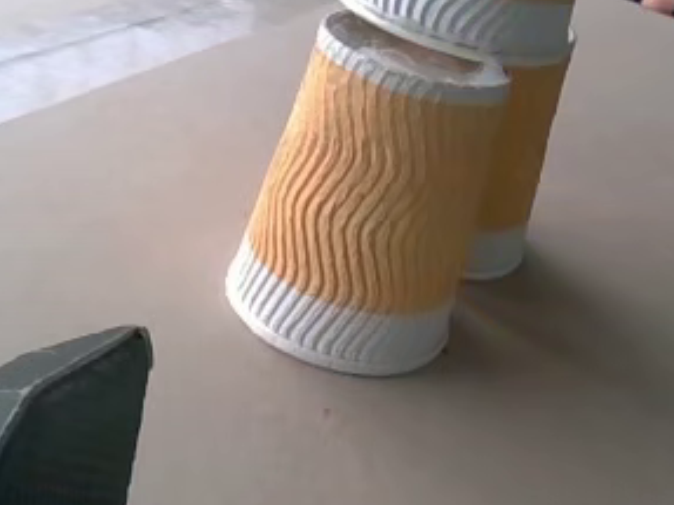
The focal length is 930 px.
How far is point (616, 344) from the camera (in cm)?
32.1
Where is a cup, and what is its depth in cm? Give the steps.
Position in the image: (346, 273)
Opposite edges: (316, 365), (428, 51)
Apparent span = √((428 − 316)² + (365 − 51)²) = 333 px
Real span ≈ 9.4 cm
Distance from the camera = focal length × real span ÷ apparent span = 930 × 9.4 ÷ 333 = 26.3 cm
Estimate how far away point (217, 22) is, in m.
0.473
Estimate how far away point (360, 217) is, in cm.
24.4
